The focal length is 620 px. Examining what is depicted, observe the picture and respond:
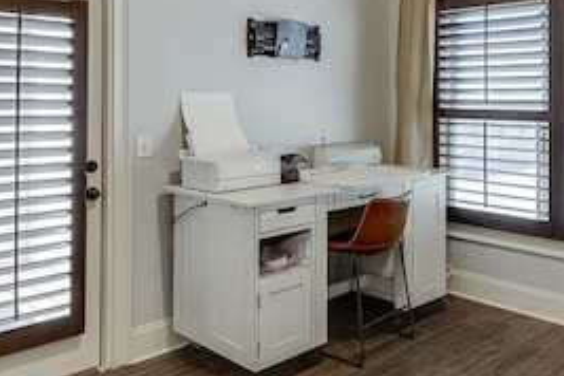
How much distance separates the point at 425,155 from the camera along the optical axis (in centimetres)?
430

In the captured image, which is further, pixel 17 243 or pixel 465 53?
pixel 465 53

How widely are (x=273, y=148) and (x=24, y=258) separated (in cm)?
150

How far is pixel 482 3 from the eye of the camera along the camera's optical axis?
3.86 m

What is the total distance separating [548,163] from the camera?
12.0 feet

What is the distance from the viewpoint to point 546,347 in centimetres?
340

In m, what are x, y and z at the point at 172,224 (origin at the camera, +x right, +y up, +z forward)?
(-0.58, -0.18, 3.71)

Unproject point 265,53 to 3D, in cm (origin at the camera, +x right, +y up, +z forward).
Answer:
(-9, 85, 389)

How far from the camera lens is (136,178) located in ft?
11.6

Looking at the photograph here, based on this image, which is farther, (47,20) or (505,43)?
(505,43)

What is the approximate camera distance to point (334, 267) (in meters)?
4.46

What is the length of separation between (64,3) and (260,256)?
5.22ft

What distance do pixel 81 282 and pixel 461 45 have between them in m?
2.73

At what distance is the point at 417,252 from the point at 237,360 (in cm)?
129

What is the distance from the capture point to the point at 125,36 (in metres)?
3.38

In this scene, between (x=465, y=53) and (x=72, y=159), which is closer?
(x=72, y=159)

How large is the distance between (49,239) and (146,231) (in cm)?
49

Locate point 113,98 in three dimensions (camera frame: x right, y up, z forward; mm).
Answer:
(-850, 489, 3403)

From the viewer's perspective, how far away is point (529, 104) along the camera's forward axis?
3.70 m

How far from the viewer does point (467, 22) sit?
401cm

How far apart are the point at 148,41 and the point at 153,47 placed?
0.04 m
